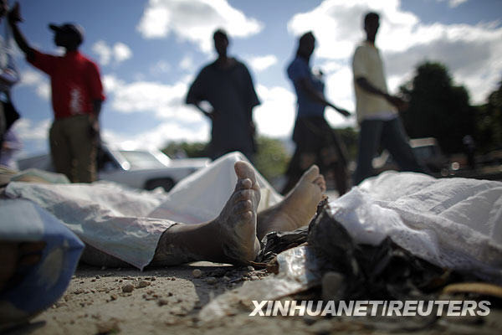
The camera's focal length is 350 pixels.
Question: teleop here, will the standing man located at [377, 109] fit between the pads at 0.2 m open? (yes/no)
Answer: no

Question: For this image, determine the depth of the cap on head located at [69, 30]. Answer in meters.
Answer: 3.38

